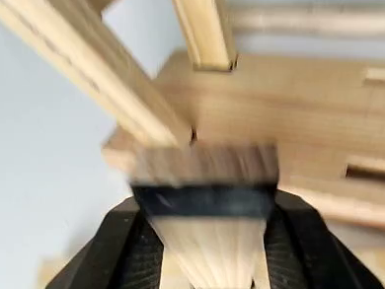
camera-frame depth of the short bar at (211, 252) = 8.7 centimetres
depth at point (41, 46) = 13.2 centimetres
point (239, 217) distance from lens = 7.2 centimetres
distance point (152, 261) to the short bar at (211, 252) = 2.0 centimetres
